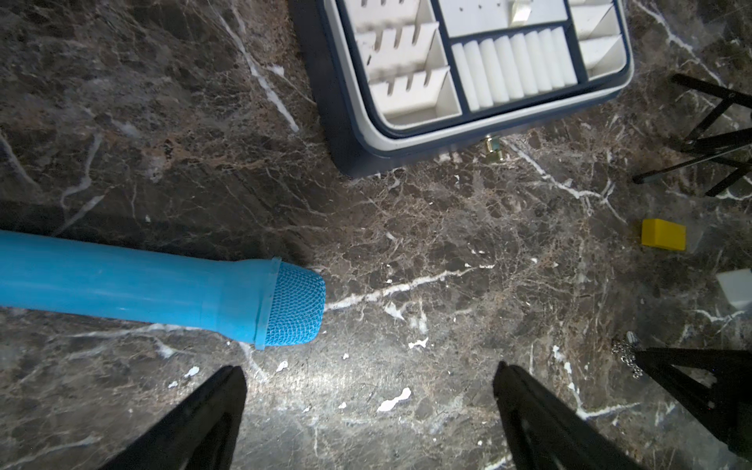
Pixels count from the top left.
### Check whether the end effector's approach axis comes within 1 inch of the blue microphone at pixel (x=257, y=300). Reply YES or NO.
NO

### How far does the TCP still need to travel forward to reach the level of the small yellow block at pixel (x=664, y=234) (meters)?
0.210 meters

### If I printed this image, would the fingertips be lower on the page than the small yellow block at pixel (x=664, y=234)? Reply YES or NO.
YES

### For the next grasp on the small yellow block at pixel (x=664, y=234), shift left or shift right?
right

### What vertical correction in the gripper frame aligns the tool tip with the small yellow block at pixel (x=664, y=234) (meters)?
down: 0.058 meters

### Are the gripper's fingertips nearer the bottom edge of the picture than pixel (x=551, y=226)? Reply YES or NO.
YES

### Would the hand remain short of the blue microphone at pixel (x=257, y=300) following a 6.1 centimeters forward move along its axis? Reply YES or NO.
NO

